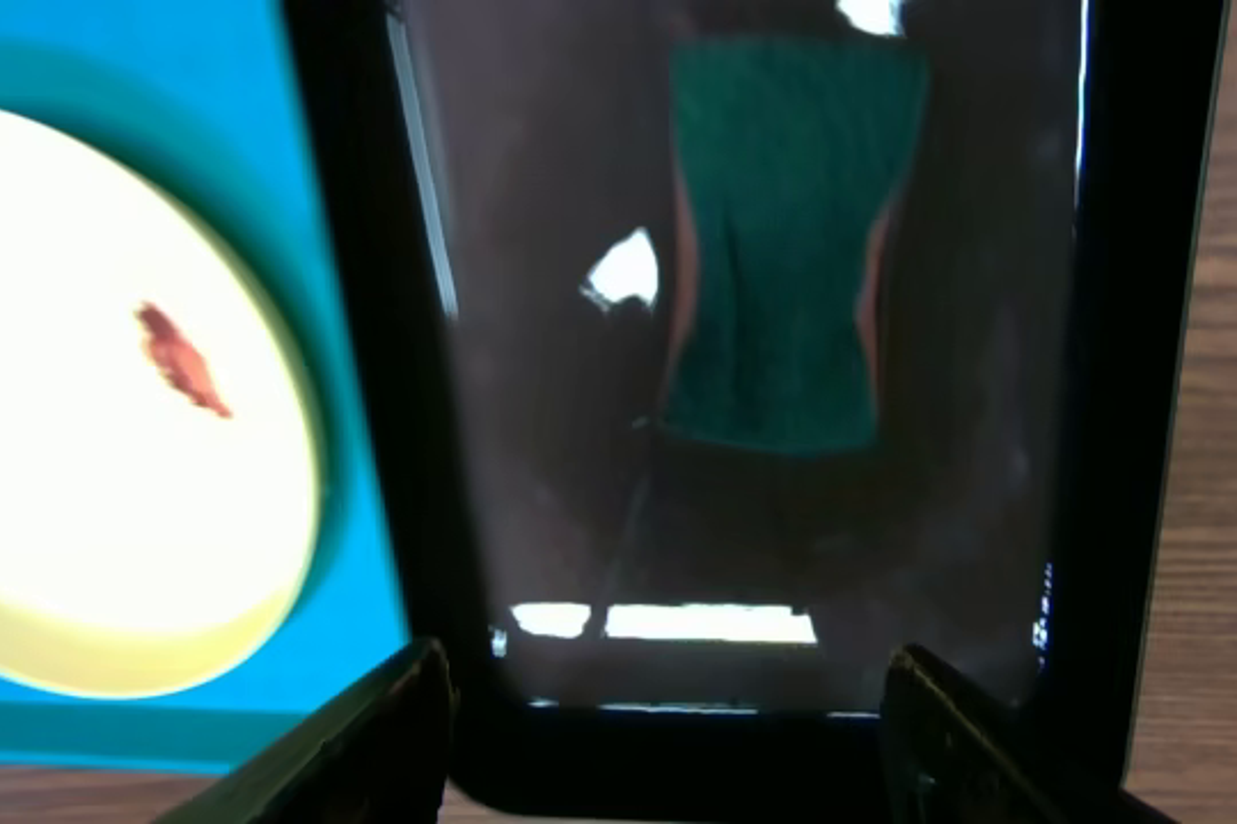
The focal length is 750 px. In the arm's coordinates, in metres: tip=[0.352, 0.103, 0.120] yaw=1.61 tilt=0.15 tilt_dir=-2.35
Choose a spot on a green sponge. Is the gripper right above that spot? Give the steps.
Green sponge: pixel (798, 106)
Spot straight below the gripper: (705, 430)
Error right in the picture ≈ 0.018 m
Error up in the picture ≈ 0.075 m
Picture right, in the arm's axes = (cos(yaw), sin(yaw)) = (cos(1.61), sin(1.61)) = (-0.039, 0.999)
Picture up, in the arm's axes = (-sin(yaw), cos(yaw)) = (-0.999, -0.039)
Move = error right * picture right + error up * picture up = 0.018 * (-0.039, 0.999) + 0.075 * (-0.999, -0.039) = (-0.076, 0.015) m
Goal = tip + move = (0.352, 0.103) + (-0.076, 0.015) = (0.276, 0.118) m
Length of the move = sqrt((-0.076)^2 + 0.015^2) = 0.077 m
Lined up (within 0.02 m)? 0.077 >= 0.02, so no
